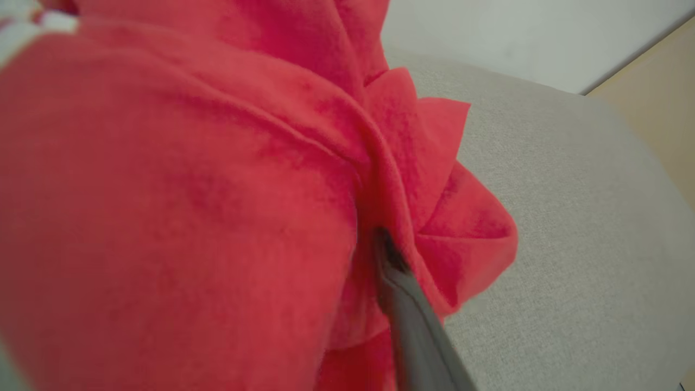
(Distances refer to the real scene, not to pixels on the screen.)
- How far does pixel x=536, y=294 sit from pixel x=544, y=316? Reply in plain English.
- Just about 15 millimeters.
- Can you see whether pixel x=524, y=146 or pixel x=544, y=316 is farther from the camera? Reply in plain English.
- Pixel x=524, y=146, by depth.
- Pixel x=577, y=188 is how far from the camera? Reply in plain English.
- 256 millimeters or so.
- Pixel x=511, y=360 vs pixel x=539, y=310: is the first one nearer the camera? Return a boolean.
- True
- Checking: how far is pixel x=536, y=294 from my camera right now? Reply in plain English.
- It's 177 millimeters away.
